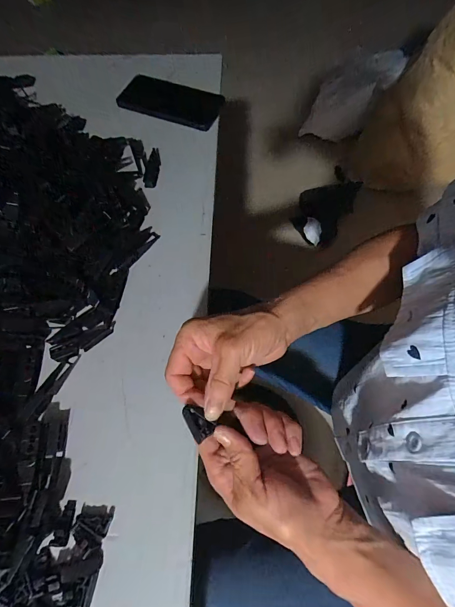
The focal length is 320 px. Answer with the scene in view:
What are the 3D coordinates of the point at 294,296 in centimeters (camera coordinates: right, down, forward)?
(5.9, -0.6, 27.9)

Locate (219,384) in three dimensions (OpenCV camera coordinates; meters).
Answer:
(-0.006, 0.063, 0.247)

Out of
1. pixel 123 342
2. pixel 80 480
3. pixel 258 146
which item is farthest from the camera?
pixel 258 146

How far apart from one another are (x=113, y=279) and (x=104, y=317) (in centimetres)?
4.9

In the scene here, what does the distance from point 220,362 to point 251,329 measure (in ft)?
0.12

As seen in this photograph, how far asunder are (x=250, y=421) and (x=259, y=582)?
0.21 metres

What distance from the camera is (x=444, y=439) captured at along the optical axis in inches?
7.93

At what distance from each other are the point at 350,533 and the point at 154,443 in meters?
0.18

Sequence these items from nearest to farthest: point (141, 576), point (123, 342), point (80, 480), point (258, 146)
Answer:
point (141, 576) < point (80, 480) < point (123, 342) < point (258, 146)

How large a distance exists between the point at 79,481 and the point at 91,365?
0.359 ft

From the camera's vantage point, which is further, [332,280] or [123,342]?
[123,342]

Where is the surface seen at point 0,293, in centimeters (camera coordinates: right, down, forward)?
(-23.5, -1.0, 32.9)

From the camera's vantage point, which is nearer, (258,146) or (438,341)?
(438,341)

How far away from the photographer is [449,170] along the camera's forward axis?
1046mm

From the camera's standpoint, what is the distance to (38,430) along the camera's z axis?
304 mm

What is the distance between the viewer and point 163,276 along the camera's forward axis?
1.266 feet

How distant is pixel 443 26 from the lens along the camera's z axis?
0.81 meters

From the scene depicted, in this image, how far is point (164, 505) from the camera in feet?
0.95

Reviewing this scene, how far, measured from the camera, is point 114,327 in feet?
1.18

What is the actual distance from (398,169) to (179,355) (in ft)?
3.65

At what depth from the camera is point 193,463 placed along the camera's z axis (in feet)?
0.99

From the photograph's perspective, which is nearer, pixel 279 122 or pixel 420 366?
pixel 420 366

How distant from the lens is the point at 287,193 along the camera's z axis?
121.6 centimetres
